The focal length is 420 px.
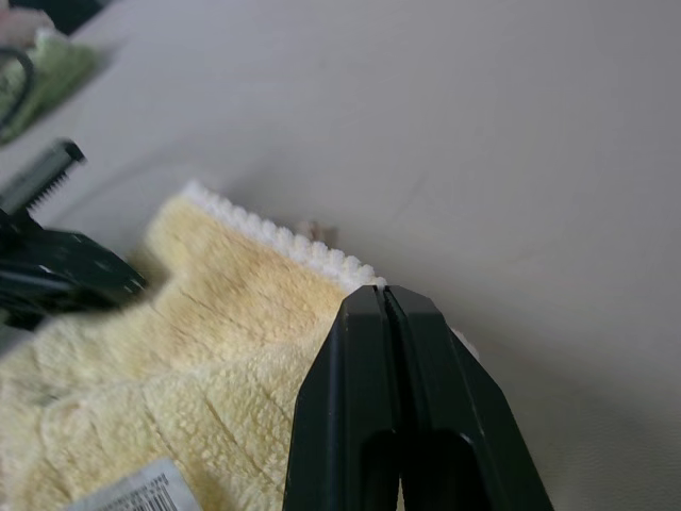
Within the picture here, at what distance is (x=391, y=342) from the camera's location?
0.240 ft

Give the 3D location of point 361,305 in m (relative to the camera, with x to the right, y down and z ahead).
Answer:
(0.005, 0.009, 0.081)

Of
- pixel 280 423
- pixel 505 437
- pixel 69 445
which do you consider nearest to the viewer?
pixel 505 437

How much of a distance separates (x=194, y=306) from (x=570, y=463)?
0.432 feet

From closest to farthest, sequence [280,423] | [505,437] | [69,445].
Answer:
[505,437]
[280,423]
[69,445]

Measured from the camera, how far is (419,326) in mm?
72

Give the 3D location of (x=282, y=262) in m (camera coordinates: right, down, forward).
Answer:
(-0.019, 0.002, 0.155)

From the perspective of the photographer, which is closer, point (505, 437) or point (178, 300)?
point (505, 437)

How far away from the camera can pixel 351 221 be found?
179 millimetres

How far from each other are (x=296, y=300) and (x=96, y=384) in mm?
99

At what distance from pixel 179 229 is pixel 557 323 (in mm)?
152

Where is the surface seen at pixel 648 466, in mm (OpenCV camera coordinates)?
(79, 53, 105)

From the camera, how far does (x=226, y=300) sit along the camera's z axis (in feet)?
0.512

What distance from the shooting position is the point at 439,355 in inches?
2.64

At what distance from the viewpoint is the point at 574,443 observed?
0.112 metres

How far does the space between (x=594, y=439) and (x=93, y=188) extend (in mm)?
305

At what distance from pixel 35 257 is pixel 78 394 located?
61 millimetres

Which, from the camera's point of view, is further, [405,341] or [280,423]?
[280,423]

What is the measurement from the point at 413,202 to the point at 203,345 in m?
0.101

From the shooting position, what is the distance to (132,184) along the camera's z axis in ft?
0.876

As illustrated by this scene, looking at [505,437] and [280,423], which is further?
[280,423]

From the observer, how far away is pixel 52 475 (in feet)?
0.455

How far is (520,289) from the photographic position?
0.464 ft
